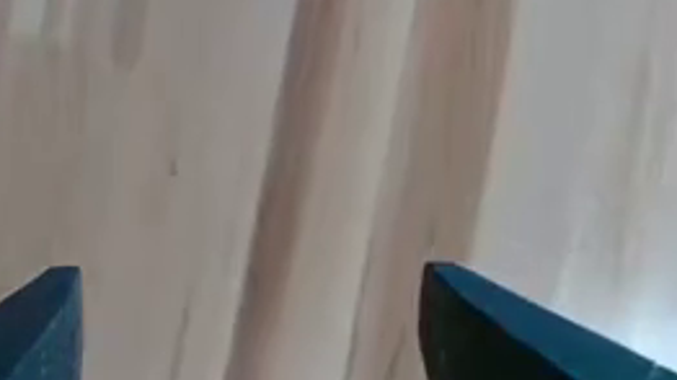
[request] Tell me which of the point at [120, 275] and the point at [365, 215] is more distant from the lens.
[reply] The point at [365, 215].
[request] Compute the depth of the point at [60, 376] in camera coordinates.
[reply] 8.8 cm.
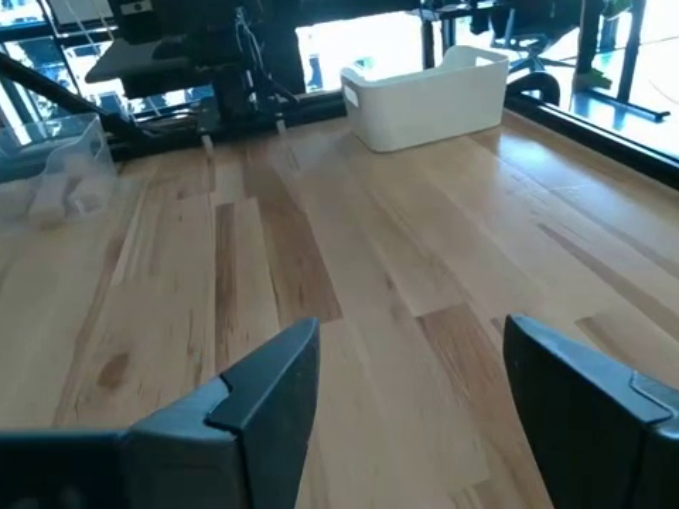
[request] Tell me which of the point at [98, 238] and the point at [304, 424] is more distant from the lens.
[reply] The point at [98, 238].
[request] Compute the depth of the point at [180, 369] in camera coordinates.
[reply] 30.2 cm.
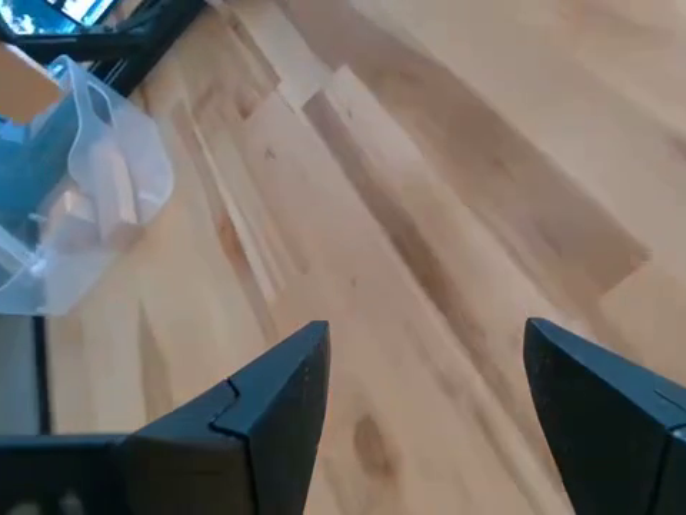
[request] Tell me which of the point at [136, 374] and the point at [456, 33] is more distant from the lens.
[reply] The point at [136, 374].
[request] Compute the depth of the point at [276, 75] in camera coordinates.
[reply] 36.6 cm.
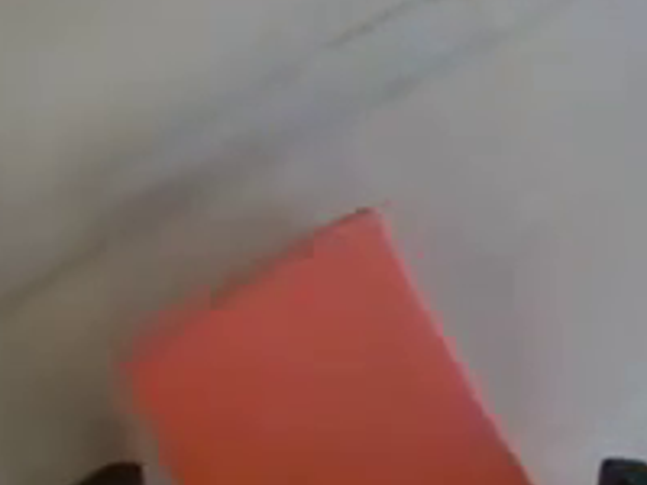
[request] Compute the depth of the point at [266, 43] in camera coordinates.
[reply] 11.5 cm.
